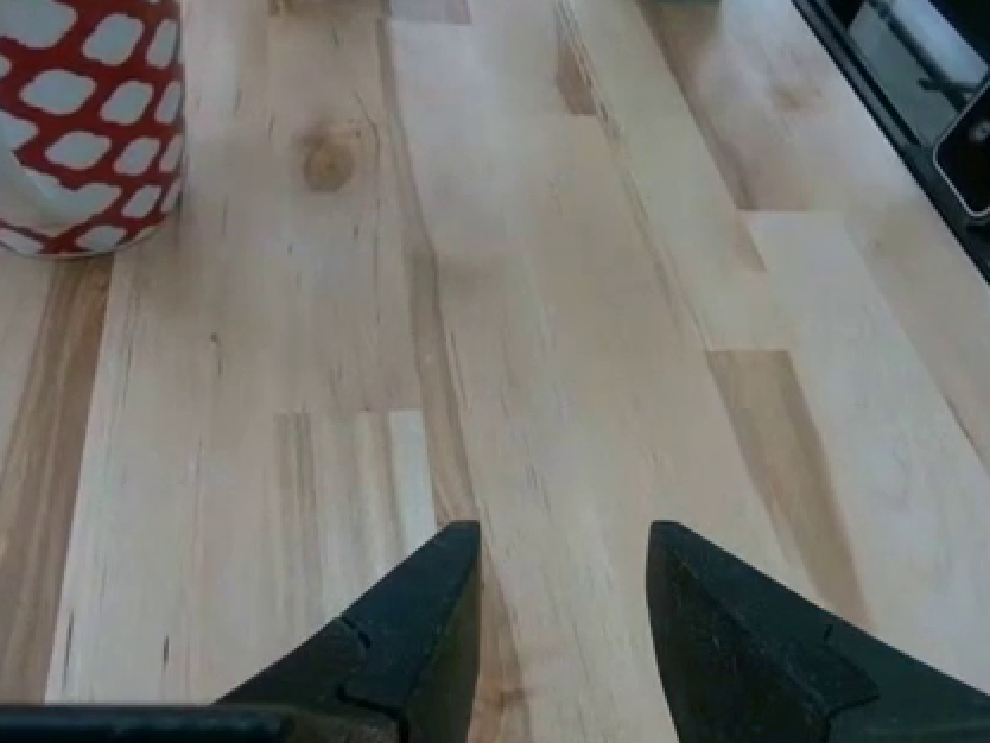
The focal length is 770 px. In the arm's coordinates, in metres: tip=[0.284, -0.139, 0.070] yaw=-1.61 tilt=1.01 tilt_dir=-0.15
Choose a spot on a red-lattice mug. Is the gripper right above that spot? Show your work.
Red-lattice mug: at (53, 110)
Going straight down, the gripper lands at: (493, 726)
Offset right in the image ≈ -0.116 m
Offset up in the image ≈ 0.118 m
Image right, in the arm's axes = (cos(yaw), sin(yaw)) = (cos(-1.61), sin(-1.61)) = (-0.039, -0.999)
Image up, in the arm's axes = (-sin(yaw), cos(yaw)) = (0.999, -0.039)
Move = offset right × image right + offset up × image up = -0.116 × (-0.039, -0.999) + 0.118 × (0.999, -0.039) = (0.122, 0.111) m
Target = tip + move = (0.284, -0.139) + (0.122, 0.111) = (0.406, -0.028) m
Length of the move = √(0.122² + 0.111²) = 0.165 m
Lined up (within 0.02 m)? 0.165 ≥ 0.02, so no
